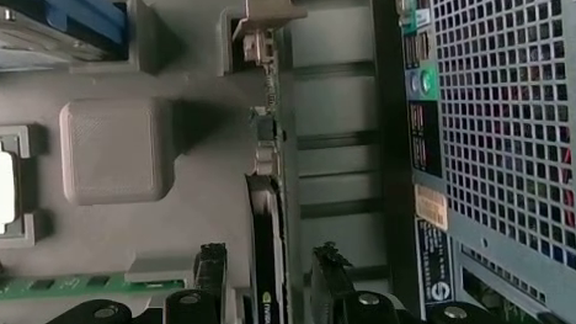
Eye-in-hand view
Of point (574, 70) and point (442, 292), point (442, 292) is lower.
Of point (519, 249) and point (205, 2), point (205, 2) is lower.
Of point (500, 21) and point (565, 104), point (565, 104) is higher.
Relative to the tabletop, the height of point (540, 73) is 5.2 in.
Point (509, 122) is 4.4 in above the tabletop.
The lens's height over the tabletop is 10.7 in.
